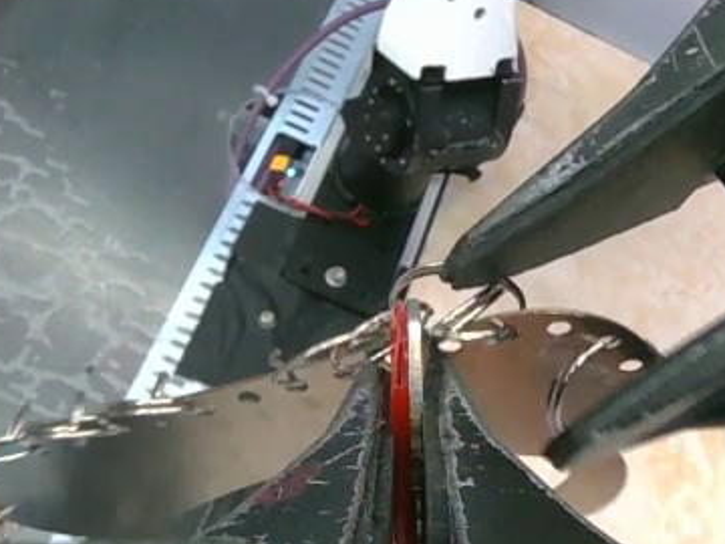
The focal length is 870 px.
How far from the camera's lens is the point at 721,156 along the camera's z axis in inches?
6.36

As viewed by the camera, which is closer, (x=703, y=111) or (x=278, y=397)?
(x=703, y=111)

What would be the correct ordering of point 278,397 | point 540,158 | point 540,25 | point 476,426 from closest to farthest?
point 476,426 → point 278,397 → point 540,158 → point 540,25

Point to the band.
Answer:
[190,452]

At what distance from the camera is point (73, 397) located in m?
0.498

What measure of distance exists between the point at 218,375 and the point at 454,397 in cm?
41.5

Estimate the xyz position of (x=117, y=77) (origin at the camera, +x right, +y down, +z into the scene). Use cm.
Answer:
(-16.3, -13.1, 60.0)

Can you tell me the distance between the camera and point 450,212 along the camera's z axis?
2.060 ft

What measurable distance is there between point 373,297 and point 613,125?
43.4cm

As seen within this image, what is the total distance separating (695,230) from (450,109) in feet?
0.972

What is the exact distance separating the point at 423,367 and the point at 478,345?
22 millimetres

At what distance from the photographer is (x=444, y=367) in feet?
0.454

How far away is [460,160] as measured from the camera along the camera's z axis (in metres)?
0.515

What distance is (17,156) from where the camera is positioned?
55.4 centimetres

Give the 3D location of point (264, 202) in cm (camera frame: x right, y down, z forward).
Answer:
(-6.3, -4.6, 58.5)

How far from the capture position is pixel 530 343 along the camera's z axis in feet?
0.493

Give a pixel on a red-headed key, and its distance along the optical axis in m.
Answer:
[403, 391], 0.126 m

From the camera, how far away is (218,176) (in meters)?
0.585

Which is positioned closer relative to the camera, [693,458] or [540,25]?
[693,458]
